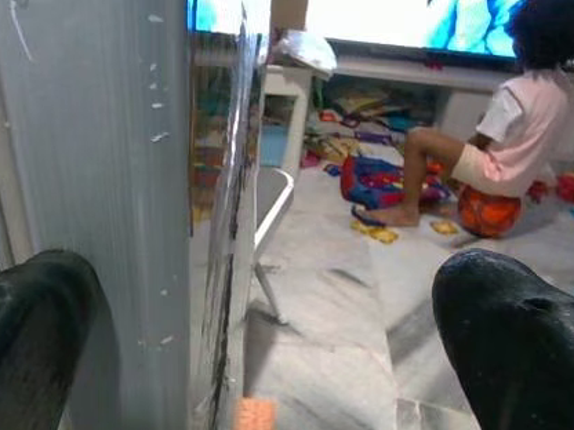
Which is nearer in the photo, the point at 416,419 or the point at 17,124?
the point at 17,124

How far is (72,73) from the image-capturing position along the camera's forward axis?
82 millimetres

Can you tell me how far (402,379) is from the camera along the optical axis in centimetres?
125.4

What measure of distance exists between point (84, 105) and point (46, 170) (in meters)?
0.014

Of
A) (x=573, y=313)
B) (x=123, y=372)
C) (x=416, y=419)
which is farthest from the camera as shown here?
(x=416, y=419)

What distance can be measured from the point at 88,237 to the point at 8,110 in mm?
24

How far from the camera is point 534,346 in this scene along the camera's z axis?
72 millimetres

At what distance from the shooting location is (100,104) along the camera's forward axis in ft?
0.274

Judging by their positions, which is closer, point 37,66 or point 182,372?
point 37,66

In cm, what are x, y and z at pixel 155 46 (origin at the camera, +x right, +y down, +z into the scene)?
(-1.9, -2.4, 8.0)

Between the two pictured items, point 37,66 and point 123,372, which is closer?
point 37,66

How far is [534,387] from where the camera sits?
2.86 inches

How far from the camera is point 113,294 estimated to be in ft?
0.318

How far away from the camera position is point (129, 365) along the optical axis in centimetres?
10.4

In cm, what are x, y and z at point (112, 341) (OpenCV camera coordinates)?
(-3.3, 2.4, 10.2)

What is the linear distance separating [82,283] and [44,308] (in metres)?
0.015

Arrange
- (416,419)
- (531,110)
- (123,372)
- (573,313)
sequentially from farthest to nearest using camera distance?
(531,110)
(416,419)
(123,372)
(573,313)

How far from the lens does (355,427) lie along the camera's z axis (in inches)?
44.15

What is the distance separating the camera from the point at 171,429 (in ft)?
0.378

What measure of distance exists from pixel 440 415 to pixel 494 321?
1205 millimetres

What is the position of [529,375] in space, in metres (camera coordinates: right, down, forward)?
(0.031, 0.021, 0.073)

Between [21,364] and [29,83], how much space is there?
4.2 cm
